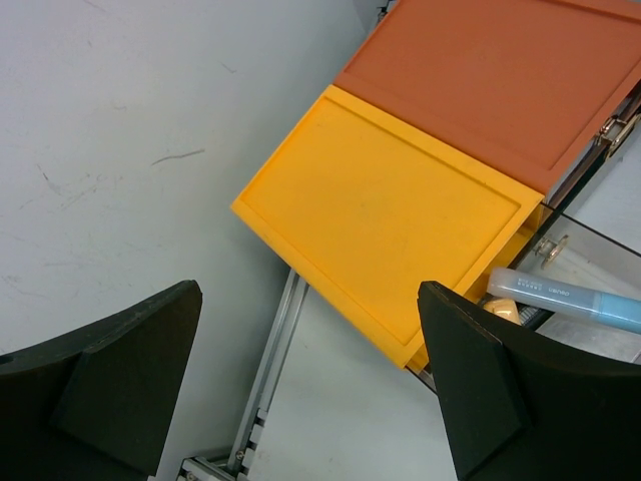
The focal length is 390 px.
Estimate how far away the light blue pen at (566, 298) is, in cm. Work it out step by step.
Actual size: about 2.3 cm
Opposite edges: (563, 314), (570, 283)
Apparent size = sqrt((570 - 563)^2 + (314 - 283)^2) = 32 px
Distance from the camera = focal length * actual size / apparent size = 390 * 2.3 / 32 = 28.0 cm
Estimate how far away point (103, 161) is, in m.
0.372
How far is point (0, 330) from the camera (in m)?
0.319
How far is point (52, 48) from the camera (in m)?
0.319
